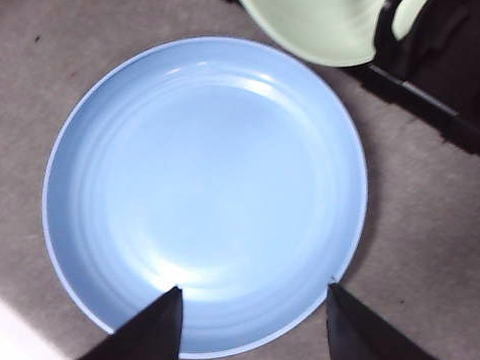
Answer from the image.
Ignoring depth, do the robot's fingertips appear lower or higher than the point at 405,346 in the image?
In the image, the robot's fingertips appear higher than the point at 405,346.
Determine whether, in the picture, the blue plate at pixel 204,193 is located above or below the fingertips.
In the picture, the blue plate at pixel 204,193 is above the fingertips.
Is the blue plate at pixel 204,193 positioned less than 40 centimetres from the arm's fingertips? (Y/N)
Y
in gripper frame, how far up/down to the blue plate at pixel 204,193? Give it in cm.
It's 3.8 centimetres down.
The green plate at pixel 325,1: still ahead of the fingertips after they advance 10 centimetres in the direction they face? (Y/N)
Y
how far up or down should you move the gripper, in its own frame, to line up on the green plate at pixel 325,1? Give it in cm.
Move the gripper 8.0 centimetres up.
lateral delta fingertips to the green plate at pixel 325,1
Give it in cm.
Looks like 4.5 centimetres to the right.
